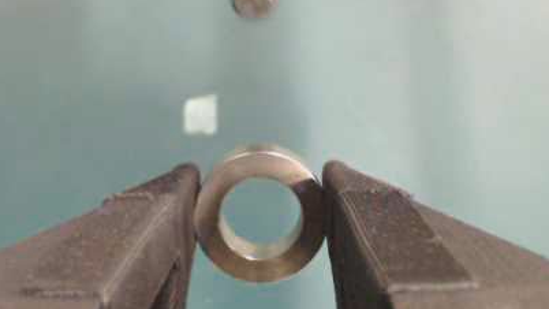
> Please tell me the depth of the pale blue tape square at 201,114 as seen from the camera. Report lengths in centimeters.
30.5 centimeters
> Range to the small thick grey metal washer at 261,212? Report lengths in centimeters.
29.0 centimeters
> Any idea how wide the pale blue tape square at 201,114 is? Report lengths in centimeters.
1.2 centimeters
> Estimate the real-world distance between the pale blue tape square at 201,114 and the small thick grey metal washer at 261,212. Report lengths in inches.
1.7 inches
